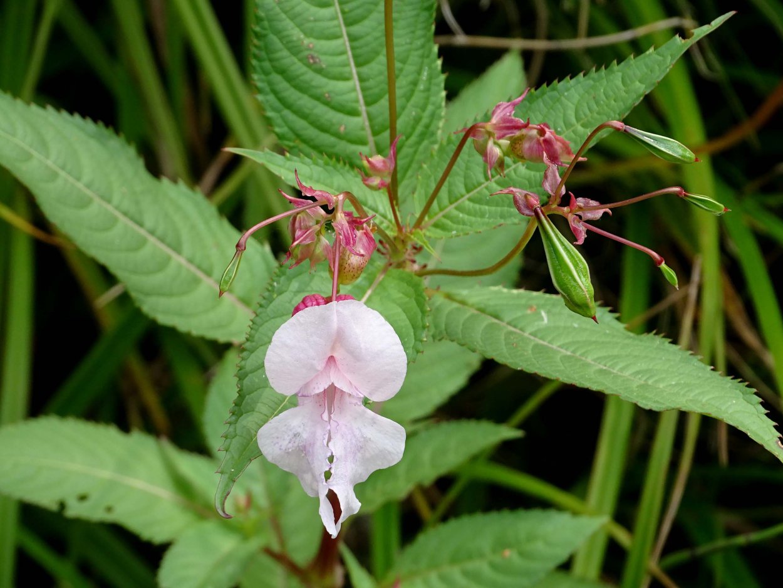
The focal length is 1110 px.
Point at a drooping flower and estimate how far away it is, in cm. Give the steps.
Pixel: (332, 400)
Edge pixels: (331, 534), (337, 301)
Apparent size = sqrt((337 - 331)^2 + (534 - 301)^2) = 233 px
Real size: about 3.7 cm
Distance = focal length * real size / apparent size = 1110 * 3.7 / 233 = 17.6 cm
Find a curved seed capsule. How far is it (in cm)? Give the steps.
Pixel: (567, 268)
Edge pixels: (538, 208), (594, 320)
Apparent size = sqrt((594 - 538)^2 + (320 - 208)^2) = 125 px
Real size: about 2.0 cm
Distance = focal length * real size / apparent size = 1110 * 2.0 / 125 = 17.8 cm
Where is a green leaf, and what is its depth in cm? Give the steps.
Pixel: (564, 120)
Edge pixels: (428, 231), (726, 14)
Apparent size = sqrt((726 - 428)^2 + (231 - 14)^2) = 369 px
Real size: about 7.2 cm
Distance = focal length * real size / apparent size = 1110 * 7.2 / 369 = 21.7 cm
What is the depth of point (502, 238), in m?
0.285
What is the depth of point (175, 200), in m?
0.260
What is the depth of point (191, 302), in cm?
25.5
